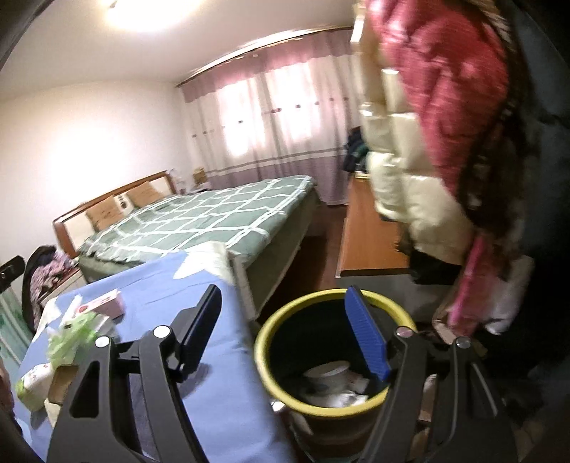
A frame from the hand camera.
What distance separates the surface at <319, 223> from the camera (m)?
2.655 m
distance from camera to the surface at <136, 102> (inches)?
87.3 in
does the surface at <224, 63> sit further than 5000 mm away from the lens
No
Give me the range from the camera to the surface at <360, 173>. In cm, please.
181.3 cm
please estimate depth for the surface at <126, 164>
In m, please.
2.235 m
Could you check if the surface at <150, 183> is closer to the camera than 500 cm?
Yes
